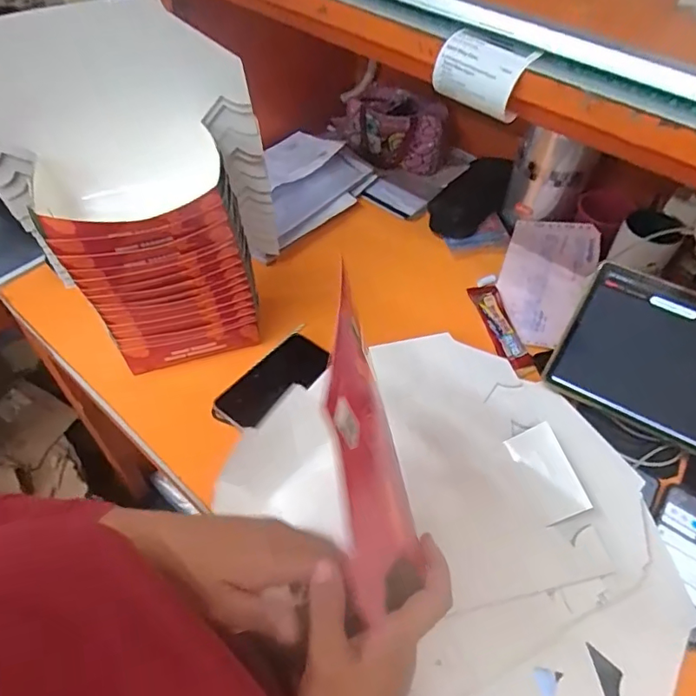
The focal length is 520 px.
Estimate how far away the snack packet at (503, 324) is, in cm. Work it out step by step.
Endpoints: (478, 286), (524, 376)
Actual size ≈ 15.2 cm
Size in the image = √((524 − 478)² + (376 − 286)²) = 101 px
Depth = focal length × actual size ÷ size in the image = 520 × 15.2 ÷ 101 = 78.3 cm
